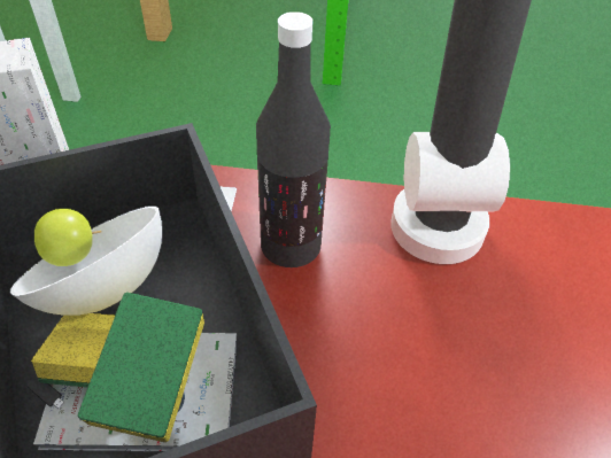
**Is the box @ (x=12, y=100) located more distant from the camera compared to the bowl @ (x=101, y=274)? Return a boolean.**
true

**Say the depth of the plug @ (x=46, y=393). Measure in metres. A rough figure will do. Just the number.**
0.56

**What's the spatial distance between the bowl @ (x=101, y=274) and the sponge @ (x=142, y=367) in metres? A rough figure will do. Just the number.**
0.10

**please estimate depth for the sponge @ (x=142, y=367)
Measure in metres. A rough figure will do. Just the number.**
0.49

**What is the depth value of pixel (x=312, y=139) in metres? A rough figure will do. Just the number.**
0.57

**So which is further, pixel (x=276, y=394) or pixel (x=519, y=293)?**
pixel (x=519, y=293)

**depth of pixel (x=230, y=161)
Measure in metres. A rough figure will do. Just the number.**
2.18

**Could you estimate how far pixel (x=519, y=346) is from the camera in metres? A rough figure will do. Just the number.**
0.64

